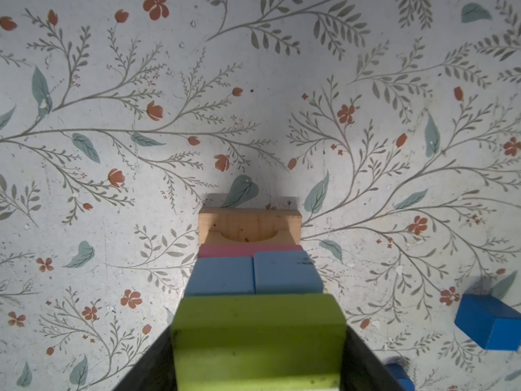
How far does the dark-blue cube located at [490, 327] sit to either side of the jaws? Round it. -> right 0.19 m
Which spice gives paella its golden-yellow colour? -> Saffron
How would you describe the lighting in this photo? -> Dim and uneven, darker towards the edges
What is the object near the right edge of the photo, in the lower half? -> It is a bright blue toy block.
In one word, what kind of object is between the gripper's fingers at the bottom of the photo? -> Block
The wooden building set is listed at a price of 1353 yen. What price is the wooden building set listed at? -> The wooden building set is listed at 1353 yen.
